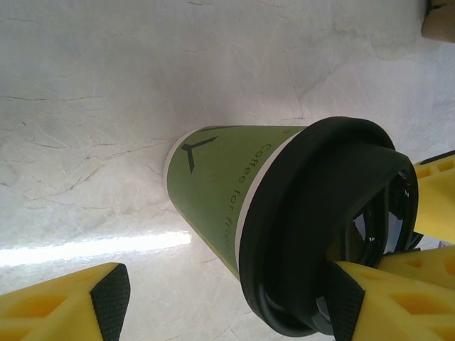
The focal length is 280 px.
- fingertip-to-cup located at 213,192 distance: 1.4 inches
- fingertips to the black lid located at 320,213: 1.5 inches
